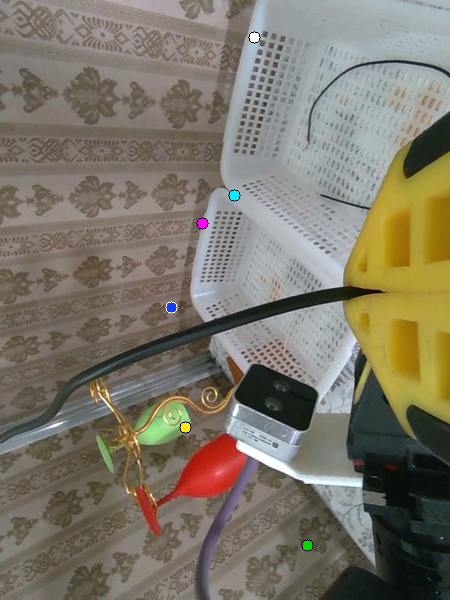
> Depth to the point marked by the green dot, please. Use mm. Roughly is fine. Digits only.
714
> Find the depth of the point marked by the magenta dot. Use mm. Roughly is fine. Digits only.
717
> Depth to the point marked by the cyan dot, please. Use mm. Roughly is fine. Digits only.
577
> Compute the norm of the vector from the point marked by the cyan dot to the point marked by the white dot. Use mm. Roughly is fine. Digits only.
209
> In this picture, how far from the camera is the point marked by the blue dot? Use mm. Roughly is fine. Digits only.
816
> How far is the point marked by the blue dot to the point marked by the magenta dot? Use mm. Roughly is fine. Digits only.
207
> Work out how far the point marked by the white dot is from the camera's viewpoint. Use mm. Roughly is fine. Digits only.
477
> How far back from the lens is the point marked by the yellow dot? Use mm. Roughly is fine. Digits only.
725
